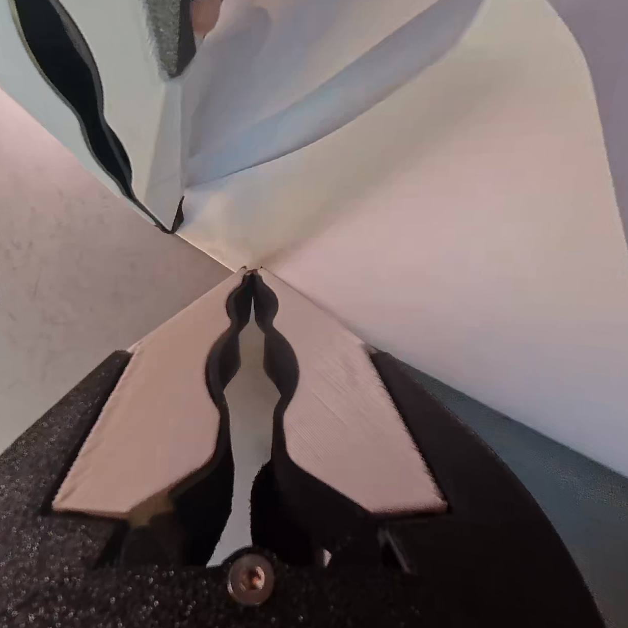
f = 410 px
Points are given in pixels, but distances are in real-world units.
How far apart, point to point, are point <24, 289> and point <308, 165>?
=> 13.7 centimetres
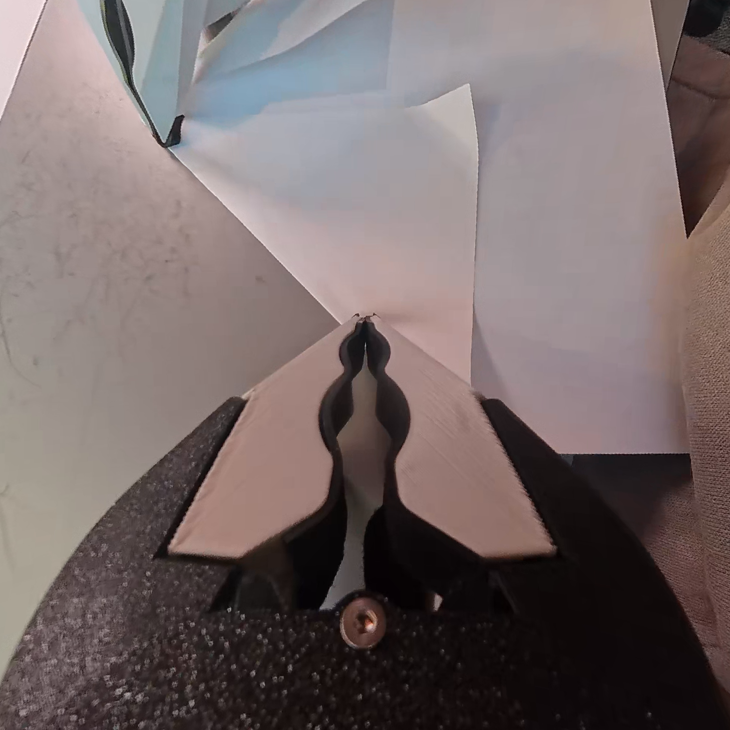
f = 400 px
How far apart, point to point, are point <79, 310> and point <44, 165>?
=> 7.7 centimetres
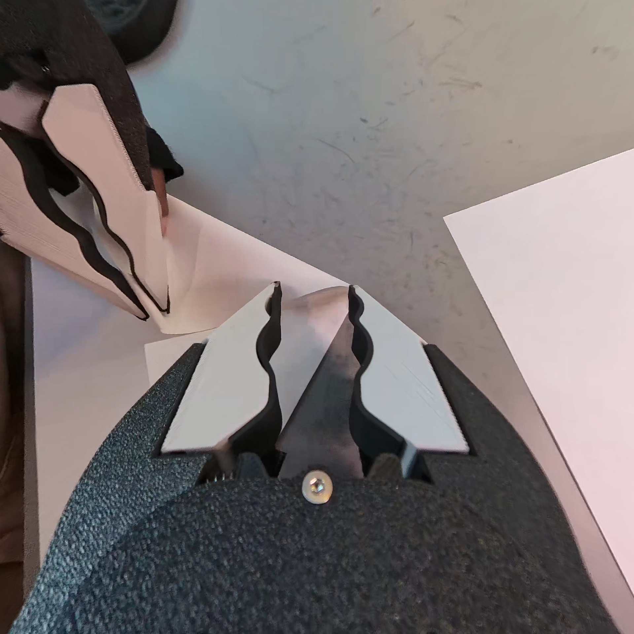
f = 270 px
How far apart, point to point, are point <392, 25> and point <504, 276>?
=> 20.6 centimetres
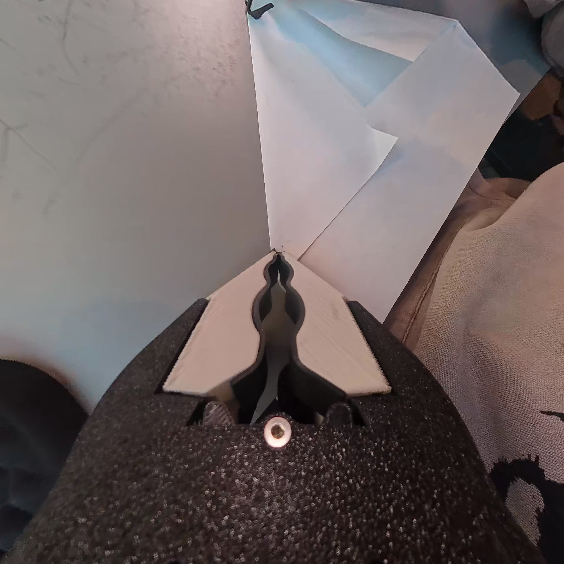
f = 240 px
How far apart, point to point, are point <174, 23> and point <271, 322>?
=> 19.6 centimetres
